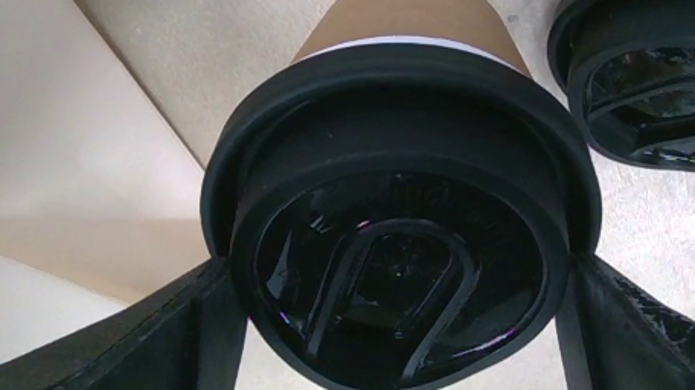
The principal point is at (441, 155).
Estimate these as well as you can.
From the gripper's fingertips, what is the position of the black lid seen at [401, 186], in meters? Axes: x right, y down, z forward.
Answer:
(0.000, -0.019, -0.023)
